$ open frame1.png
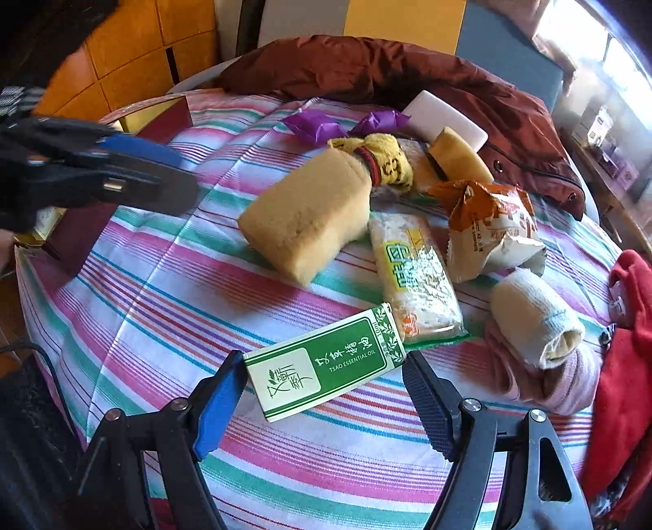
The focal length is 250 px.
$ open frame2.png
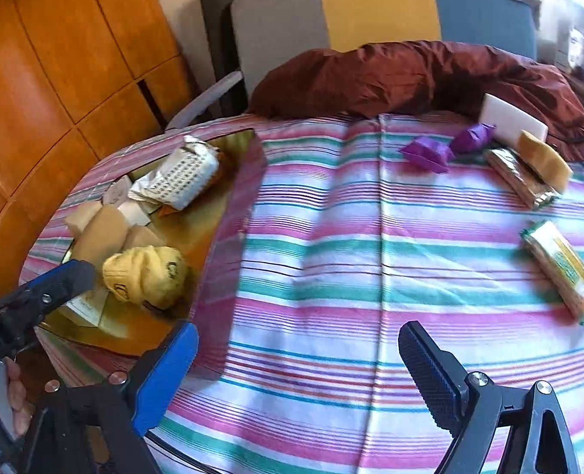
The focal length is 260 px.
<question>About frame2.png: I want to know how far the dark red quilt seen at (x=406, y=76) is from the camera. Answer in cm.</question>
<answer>29.1 centimeters</answer>
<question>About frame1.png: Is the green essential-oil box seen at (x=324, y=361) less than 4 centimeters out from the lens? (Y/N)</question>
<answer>N</answer>
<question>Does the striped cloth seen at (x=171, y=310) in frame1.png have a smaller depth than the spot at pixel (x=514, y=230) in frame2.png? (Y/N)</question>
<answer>Y</answer>
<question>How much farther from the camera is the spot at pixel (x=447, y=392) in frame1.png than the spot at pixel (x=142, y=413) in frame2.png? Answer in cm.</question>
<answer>2.2 centimeters</answer>
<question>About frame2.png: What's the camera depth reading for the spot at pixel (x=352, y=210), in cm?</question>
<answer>24.2 centimeters</answer>
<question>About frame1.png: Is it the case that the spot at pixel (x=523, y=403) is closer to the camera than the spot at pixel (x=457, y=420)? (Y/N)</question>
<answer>N</answer>
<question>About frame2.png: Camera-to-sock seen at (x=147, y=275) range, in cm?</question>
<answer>19.0 centimeters</answer>
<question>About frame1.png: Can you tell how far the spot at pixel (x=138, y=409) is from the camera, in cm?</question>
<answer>11.1 centimeters</answer>
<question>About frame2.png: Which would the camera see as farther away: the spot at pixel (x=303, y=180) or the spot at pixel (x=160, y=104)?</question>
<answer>the spot at pixel (x=160, y=104)</answer>
